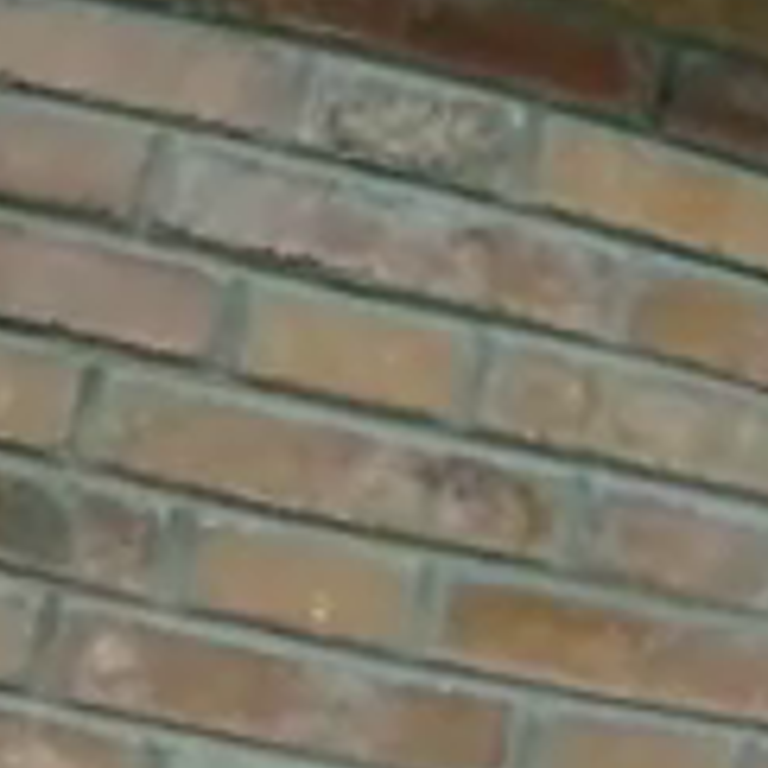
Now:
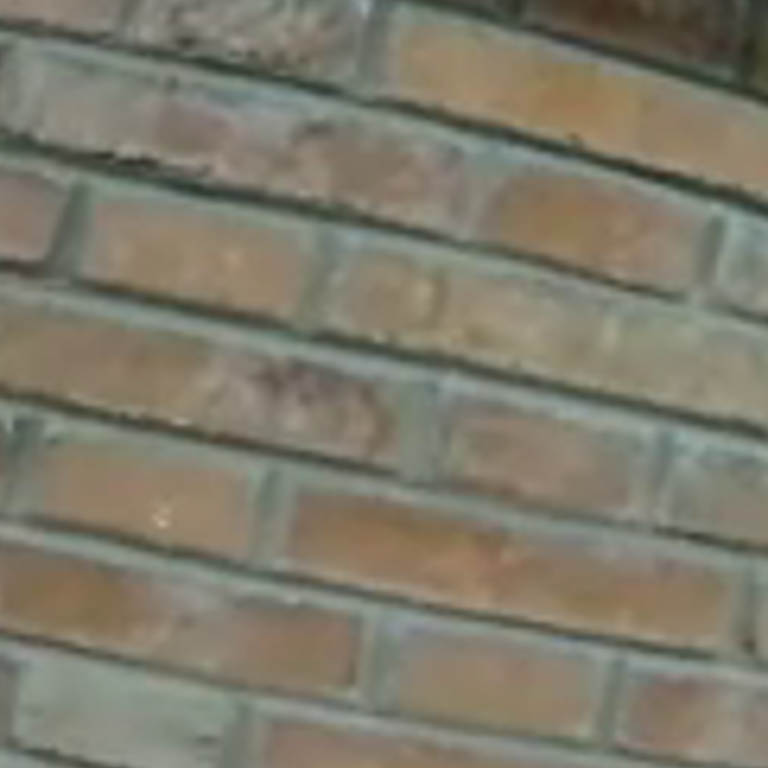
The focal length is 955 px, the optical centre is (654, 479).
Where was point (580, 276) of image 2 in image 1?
[719, 377]
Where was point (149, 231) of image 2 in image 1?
[308, 329]
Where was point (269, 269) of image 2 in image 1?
[427, 368]
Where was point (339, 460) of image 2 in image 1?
[493, 552]
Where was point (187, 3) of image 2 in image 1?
[345, 105]
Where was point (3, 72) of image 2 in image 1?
[157, 165]
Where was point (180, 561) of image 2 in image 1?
[334, 650]
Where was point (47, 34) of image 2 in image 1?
[203, 129]
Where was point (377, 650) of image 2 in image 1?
[525, 735]
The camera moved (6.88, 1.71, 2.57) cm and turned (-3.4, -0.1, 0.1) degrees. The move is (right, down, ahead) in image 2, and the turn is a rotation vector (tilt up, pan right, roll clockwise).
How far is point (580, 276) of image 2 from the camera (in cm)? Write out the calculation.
Same point in image 1: (719, 377)
Lens distortion: small
Without the rotation = (719, 377) rotated by (3.4, 0.1, -0.1) degrees = (721, 319)
Parallax in x = 721 − 580 = 141 px
Pixels from centre = 721 − 654 = 67 px
Depth = (focal length × move right − pixels from centre × move ahead) ÷ parallax = (955 × 6.88 − 67 × 2.57) ÷ 141 = (6570.4 − 172.19) ÷ 141 = 6398.21 ÷ 141 = 45.4 cm
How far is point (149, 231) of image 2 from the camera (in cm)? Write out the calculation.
Same point in image 1: (308, 329)
Lens distortion: too large to triangulate
Depth ≈ 40.0 cm
